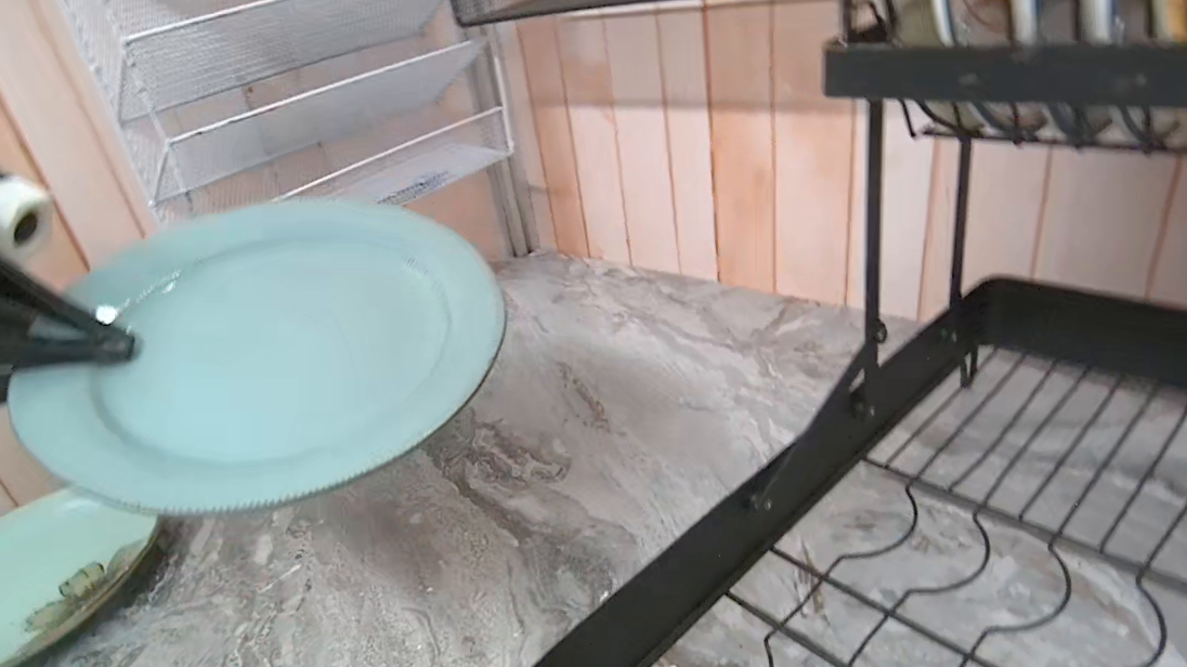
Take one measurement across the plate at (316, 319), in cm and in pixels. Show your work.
Real size ≈ 20.8 cm
Edge pixels: (11, 419), (500, 296)
Size in pixels = √((500 - 11)² + (419 - 296)²) = 504 px
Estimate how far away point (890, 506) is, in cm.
42.7
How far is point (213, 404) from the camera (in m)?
0.323
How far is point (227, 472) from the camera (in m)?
0.289
